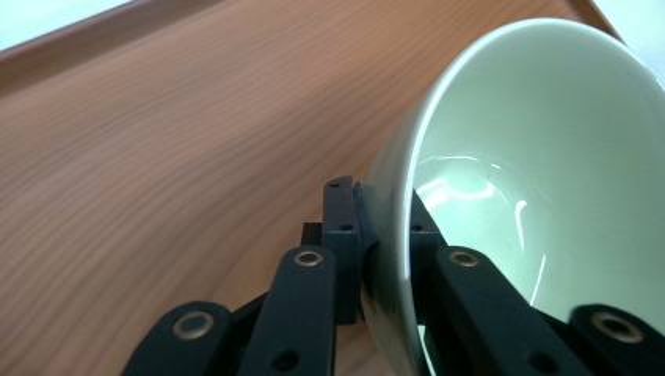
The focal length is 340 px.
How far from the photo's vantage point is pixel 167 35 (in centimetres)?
14.4

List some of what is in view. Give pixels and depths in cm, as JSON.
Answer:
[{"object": "bowl", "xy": [532, 195], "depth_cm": 16.7}]

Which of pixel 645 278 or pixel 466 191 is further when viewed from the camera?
pixel 466 191

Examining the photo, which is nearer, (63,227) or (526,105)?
(63,227)

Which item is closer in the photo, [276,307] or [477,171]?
[276,307]

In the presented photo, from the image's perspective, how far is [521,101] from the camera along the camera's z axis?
136 millimetres

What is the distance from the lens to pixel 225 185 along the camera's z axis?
13.8 cm

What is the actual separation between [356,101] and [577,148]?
0.100 metres

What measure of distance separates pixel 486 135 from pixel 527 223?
0.163 ft

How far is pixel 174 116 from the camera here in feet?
0.451

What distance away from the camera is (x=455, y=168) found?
0.547 ft

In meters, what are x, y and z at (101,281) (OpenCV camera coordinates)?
(-0.079, 0.032, 0.116)

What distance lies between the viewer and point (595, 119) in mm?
128

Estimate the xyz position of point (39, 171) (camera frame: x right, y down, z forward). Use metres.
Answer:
(-0.101, -0.006, 0.117)

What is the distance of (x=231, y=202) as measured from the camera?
137mm

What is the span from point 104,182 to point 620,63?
0.175 metres

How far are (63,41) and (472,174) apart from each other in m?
0.179

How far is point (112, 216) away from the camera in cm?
12.1
